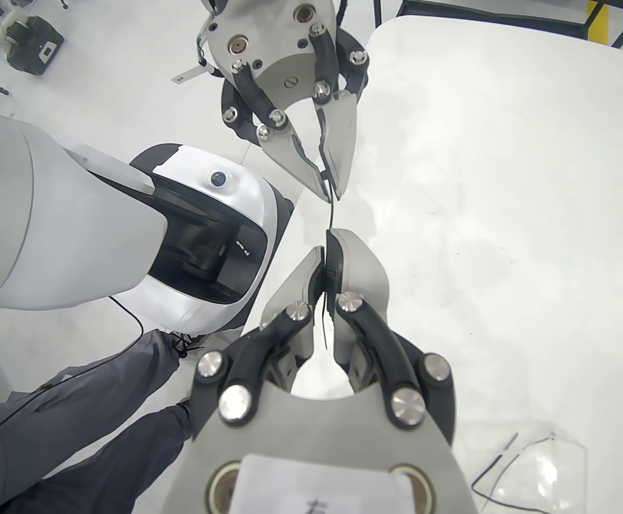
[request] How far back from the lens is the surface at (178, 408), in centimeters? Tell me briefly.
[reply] Measured from the camera, the surface at (178, 408) is 87.8cm away.
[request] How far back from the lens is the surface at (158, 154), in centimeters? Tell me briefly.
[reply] Measured from the camera, the surface at (158, 154) is 84.6cm away.
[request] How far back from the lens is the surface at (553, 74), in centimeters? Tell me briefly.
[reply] Measured from the camera, the surface at (553, 74) is 23.4cm away.
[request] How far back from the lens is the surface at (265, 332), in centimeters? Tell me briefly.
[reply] Measured from the camera, the surface at (265, 332) is 7.9cm away.
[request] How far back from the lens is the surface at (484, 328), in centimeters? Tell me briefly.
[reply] Measured from the camera, the surface at (484, 328) is 21.3cm away.
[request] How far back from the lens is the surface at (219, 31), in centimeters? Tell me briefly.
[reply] Measured from the camera, the surface at (219, 31) is 11.8cm away.
